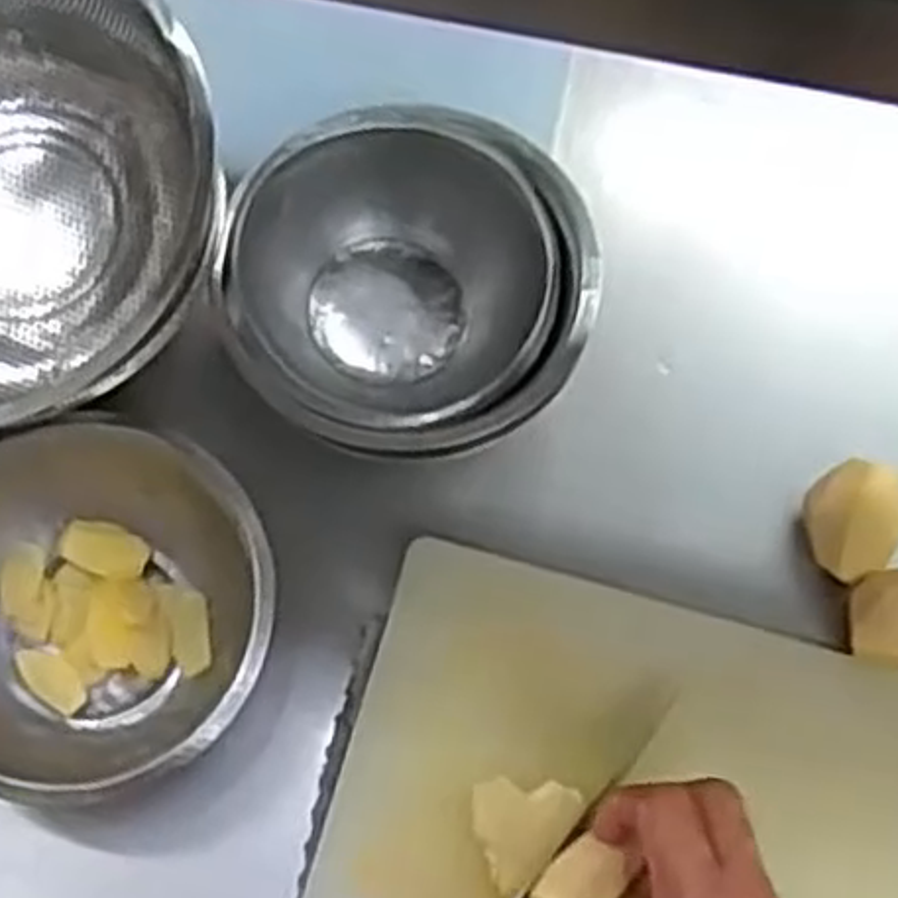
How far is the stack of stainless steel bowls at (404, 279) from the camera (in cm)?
61.0
